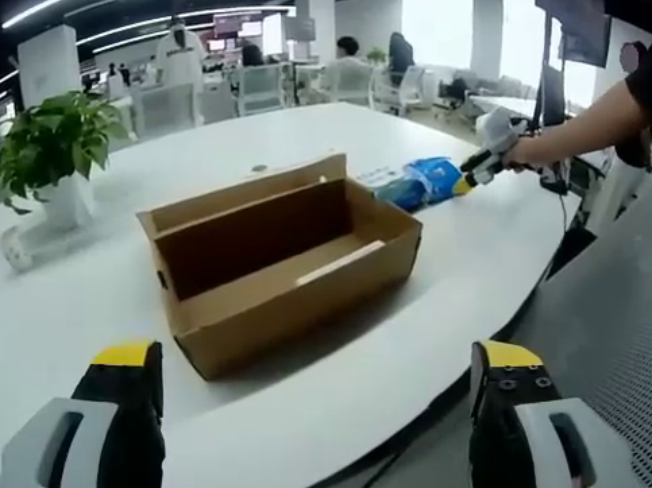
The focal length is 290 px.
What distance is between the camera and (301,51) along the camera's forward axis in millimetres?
3454

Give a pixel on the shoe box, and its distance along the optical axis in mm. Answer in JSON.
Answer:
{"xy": [281, 264], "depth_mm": 400}

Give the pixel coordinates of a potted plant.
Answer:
[58,154]

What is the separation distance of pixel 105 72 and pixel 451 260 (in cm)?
755.4

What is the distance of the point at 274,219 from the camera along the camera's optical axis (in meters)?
0.38

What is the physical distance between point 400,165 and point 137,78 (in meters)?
6.77

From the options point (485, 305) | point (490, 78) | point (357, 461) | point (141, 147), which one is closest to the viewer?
point (357, 461)

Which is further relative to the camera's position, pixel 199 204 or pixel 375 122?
pixel 375 122

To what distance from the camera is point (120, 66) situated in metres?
4.36

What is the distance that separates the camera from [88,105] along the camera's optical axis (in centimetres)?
40.4

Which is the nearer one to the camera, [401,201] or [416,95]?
[401,201]

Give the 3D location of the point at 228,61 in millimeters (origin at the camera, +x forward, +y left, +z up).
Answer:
(2869, 1190, 2247)

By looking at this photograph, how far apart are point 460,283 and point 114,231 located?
24.57 inches

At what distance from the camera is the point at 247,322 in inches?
9.44

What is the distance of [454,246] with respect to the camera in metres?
0.43

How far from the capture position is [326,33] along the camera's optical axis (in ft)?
17.52

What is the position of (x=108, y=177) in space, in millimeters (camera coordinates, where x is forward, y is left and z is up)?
(674, 664, 193)

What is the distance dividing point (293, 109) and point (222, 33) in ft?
8.22

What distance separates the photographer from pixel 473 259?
0.41m

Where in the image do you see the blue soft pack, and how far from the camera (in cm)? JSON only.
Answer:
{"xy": [420, 182], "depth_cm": 50.0}

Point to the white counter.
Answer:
(4, 329)
